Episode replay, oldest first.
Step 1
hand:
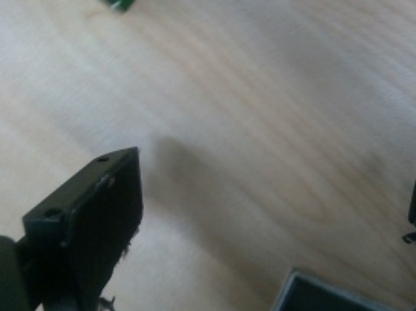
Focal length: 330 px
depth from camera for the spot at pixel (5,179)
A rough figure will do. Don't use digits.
Twelve centimetres.
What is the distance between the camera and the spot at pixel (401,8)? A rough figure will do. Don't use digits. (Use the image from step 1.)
Ten centimetres.
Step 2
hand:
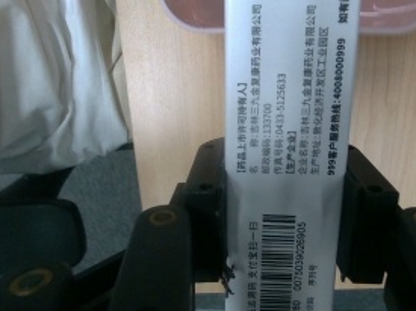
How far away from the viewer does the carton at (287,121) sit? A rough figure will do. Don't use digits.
Eight centimetres.
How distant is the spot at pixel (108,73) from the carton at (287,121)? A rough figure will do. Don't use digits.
Thirty-one centimetres.
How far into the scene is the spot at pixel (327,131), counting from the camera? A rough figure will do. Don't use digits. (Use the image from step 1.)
Eleven centimetres.
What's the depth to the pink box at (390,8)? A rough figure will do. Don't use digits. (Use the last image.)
Twenty-eight centimetres.
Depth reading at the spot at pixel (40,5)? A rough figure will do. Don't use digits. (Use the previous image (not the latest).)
Twelve centimetres.
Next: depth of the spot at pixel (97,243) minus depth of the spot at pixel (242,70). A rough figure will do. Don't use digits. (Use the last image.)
One hundred four centimetres.
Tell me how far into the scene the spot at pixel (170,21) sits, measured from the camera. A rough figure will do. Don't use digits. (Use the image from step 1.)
Eleven centimetres.
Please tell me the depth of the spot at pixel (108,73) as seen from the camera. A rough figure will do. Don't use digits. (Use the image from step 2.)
Thirty-five centimetres.
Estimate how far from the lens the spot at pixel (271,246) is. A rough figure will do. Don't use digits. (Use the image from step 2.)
Nine centimetres.
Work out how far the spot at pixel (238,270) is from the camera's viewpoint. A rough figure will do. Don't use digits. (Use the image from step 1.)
Eleven centimetres.
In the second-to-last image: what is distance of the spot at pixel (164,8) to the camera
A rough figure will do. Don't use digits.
Eleven centimetres.
